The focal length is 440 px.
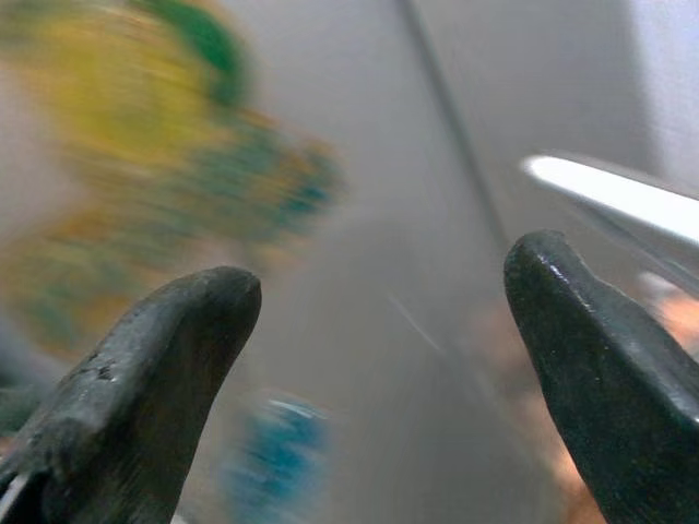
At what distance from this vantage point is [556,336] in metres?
0.079

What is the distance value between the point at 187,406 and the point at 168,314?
0.016 m

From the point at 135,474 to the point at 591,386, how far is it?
0.070 meters

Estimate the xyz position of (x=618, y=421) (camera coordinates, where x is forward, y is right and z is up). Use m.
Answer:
(0.065, 0.041, -0.025)

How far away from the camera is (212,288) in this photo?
0.274ft

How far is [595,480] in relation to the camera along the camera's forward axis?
0.225 ft

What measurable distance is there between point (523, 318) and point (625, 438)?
0.107 ft

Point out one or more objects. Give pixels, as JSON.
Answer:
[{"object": "blurred yellow-green sticker", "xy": [141, 130]}]

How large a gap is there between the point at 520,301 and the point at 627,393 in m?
0.033

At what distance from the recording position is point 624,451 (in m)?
0.065

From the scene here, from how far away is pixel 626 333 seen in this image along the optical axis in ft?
0.207

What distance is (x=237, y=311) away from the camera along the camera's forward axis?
0.094 meters

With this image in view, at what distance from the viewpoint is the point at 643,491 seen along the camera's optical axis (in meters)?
0.061

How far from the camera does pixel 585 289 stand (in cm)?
7.3

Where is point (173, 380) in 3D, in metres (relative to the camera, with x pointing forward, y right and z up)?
(0.068, -0.026, -0.019)
